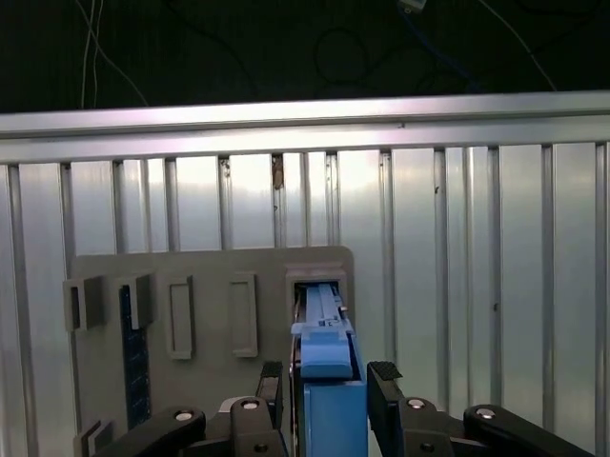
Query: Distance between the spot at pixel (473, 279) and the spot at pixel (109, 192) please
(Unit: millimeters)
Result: Approximately 279 mm.
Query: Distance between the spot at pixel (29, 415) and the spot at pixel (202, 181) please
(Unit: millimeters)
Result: Approximately 227 mm.
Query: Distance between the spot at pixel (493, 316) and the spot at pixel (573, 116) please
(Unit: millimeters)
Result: Approximately 157 mm.
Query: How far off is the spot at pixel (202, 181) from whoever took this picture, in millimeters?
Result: 280 mm.
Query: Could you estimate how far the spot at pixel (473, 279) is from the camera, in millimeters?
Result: Maybe 281 mm.
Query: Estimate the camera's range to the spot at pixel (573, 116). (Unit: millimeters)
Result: Maybe 272 mm.
